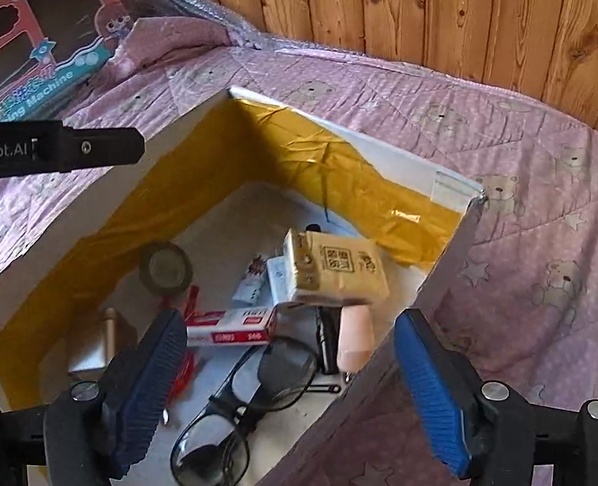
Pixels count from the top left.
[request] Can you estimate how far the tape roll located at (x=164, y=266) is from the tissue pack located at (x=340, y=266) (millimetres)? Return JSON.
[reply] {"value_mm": 160}
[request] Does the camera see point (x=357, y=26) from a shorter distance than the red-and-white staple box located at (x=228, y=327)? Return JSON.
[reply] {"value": false}
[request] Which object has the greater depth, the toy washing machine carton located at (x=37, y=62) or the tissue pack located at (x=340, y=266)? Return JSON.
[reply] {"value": "toy washing machine carton"}
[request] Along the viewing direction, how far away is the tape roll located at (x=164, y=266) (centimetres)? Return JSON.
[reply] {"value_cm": 33.3}
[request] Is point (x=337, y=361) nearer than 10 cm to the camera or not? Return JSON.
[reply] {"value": false}
